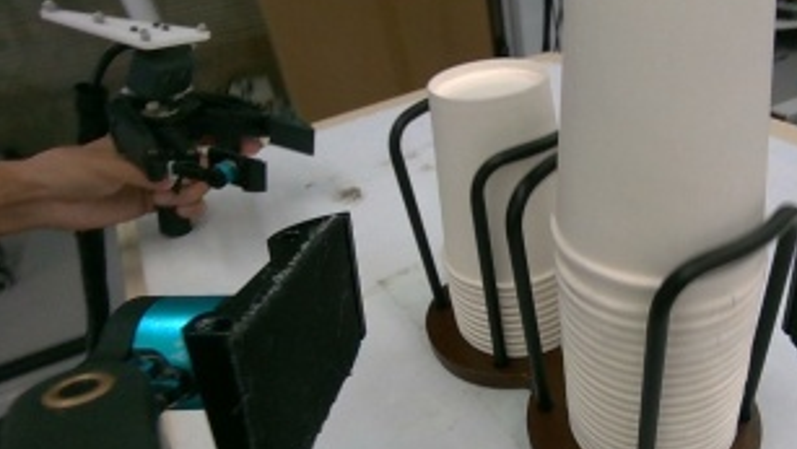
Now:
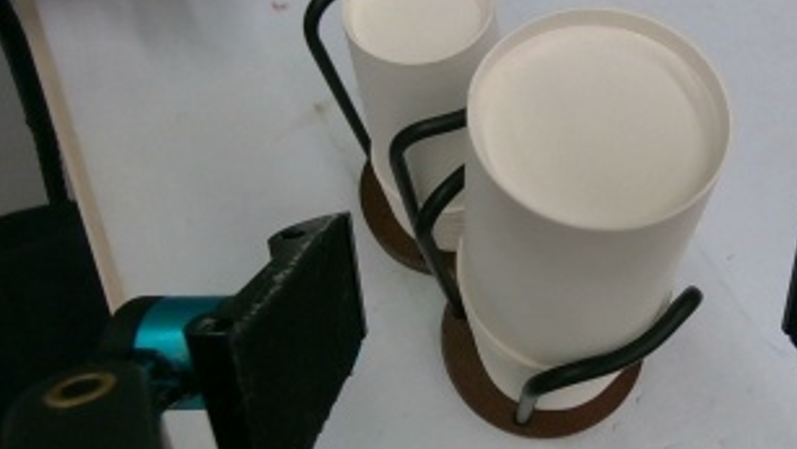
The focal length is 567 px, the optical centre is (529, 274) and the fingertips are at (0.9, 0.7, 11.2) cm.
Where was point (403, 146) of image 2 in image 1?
[483, 180]
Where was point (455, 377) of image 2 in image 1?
out of view
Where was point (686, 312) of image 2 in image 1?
[784, 220]
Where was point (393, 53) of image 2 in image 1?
[471, 95]
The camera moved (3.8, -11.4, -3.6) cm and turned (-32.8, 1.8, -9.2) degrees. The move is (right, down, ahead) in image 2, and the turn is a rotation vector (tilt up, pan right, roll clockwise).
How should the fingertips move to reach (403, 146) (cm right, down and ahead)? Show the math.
Match in image 1: (483, 180)
Lens distortion: small
Without the rotation = (483, 180) rotated by (32.8, -1.8, 9.2) degrees = (500, -251)
Shift in y = -251 - 146 = -397 px
Pixels from centre = -251 - 274 = -525 px
Depth = (focal length * move down - pixels from centre * move ahead) / shift = (567 * (-11.4) - (-525) * (-3.6)) / (-397) = (-6463.8 - 1890) / (-397) = -8353.8 / (-397) = 21.0 cm
Right of the camera = (x - centre x) * depth / focal length = (403 - 529) * 21.0 / 567 = -4.7 cm
Down from the camera = (y - centre y) * depth / focal length = (146 - 274) * 21.0 / 567 = -4.7 cm
Offset = (right, down, depth) - fingertips = (-4.7, -4.7, 21.0) - (0.9, 0.7, 11.2) = (-5.6, -5.4, 9.8) cm
Would closing now pinch that exact spot? no
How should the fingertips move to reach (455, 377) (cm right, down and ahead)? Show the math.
Match in image 1: out of view, so can't triangulate
Depth by eye ≈ 28.9 cm
Right of the camera = (x - centre x) * depth / focal length = (455 - 529) * 28.9 / 567 = -3.8 cm
Down from the camera = (y - centre y) * depth / focal length = (377 - 274) * 28.9 / 567 = 5.2 cm
Offset = (right, down, depth) - fingertips = (-3.8, 5.2, 28.9) - (0.9, 0.7, 11.2) = (-4.7, 4.5, 17.7) cm
Would closing now pinch that exact spot? no
